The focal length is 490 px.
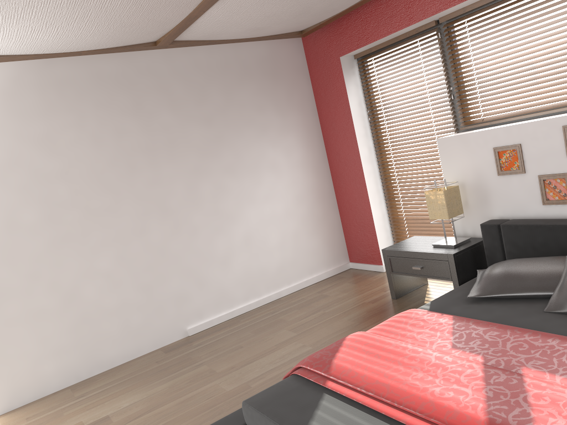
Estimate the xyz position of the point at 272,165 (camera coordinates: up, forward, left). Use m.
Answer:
(0.46, 4.75, 0.10)

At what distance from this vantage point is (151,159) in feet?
13.5

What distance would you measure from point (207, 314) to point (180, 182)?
1.19 metres

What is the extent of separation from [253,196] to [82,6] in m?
2.39

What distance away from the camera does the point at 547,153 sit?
123 inches

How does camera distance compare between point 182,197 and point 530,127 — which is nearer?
point 530,127

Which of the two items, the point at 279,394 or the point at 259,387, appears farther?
the point at 259,387

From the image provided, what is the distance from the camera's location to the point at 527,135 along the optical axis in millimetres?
3198

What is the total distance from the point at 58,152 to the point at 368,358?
2795 mm

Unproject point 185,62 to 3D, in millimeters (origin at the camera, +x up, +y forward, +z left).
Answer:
(1313, 4288, 858)

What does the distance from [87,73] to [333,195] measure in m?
2.60

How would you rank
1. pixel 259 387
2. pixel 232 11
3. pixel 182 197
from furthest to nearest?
pixel 182 197
pixel 232 11
pixel 259 387

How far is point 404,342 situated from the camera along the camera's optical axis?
236 cm

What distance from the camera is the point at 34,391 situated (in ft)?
11.8

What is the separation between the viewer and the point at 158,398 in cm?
318

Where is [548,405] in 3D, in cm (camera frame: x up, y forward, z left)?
(-64, 163, -88)

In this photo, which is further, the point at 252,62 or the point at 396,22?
the point at 252,62

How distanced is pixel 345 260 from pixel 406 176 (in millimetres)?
1166

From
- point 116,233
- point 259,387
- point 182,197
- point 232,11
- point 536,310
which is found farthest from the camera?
point 182,197

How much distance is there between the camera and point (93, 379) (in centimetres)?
376

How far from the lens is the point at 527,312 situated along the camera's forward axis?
2473 millimetres

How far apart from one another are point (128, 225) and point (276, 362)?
1.66m

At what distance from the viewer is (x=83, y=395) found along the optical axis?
3508mm
